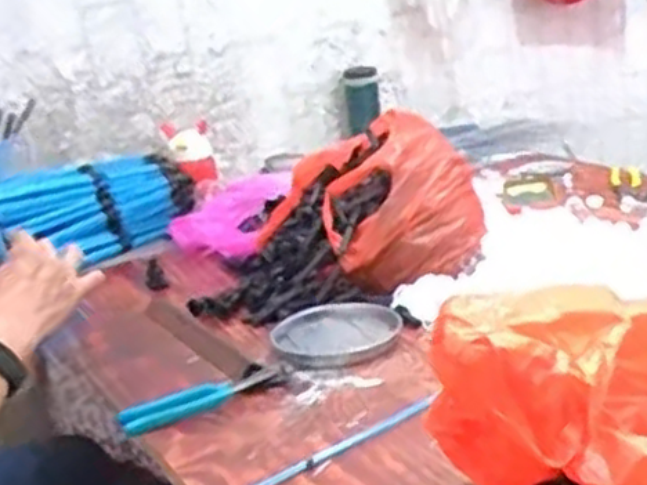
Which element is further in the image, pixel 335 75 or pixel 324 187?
pixel 335 75

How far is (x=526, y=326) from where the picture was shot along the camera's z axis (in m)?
0.565

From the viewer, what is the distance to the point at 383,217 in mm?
1067

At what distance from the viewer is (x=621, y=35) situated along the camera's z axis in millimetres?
1976

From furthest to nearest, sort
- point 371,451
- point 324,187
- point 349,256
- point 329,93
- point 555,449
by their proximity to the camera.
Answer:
point 329,93 > point 324,187 > point 349,256 > point 371,451 > point 555,449

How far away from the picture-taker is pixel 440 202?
1082mm

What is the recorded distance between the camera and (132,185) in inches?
58.71

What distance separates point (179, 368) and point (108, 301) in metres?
0.209

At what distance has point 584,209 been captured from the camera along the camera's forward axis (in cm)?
130.6

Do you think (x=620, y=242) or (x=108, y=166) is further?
(x=108, y=166)

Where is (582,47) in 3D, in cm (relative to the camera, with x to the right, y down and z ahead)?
(53.7, -40.5, 194.9)

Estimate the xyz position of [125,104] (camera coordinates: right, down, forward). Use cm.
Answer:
(-31.3, -21.9, 156.3)

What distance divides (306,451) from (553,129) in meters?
1.170

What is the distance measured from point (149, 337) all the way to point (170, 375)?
89 millimetres

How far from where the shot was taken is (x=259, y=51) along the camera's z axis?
1676 millimetres

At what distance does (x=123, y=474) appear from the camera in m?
1.234

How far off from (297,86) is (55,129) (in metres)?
0.423

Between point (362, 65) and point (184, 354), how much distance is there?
837mm

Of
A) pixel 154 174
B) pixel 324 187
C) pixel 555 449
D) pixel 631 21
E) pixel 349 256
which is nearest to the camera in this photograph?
pixel 555 449

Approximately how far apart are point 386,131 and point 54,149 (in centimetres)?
58.9

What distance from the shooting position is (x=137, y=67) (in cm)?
156.5

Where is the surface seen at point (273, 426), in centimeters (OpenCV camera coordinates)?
(-4.5, 16.5, 86.1)

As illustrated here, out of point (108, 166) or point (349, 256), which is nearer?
point (349, 256)
